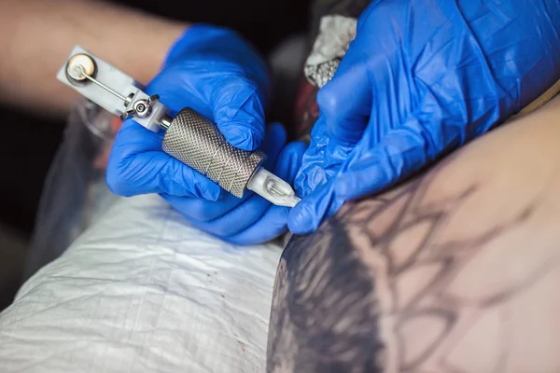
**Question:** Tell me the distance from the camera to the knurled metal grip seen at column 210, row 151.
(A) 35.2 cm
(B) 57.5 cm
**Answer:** (A) 35.2 cm

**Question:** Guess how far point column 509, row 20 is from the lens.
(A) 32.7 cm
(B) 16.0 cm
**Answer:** (A) 32.7 cm

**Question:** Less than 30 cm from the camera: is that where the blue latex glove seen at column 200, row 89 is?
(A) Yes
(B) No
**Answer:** (B) No

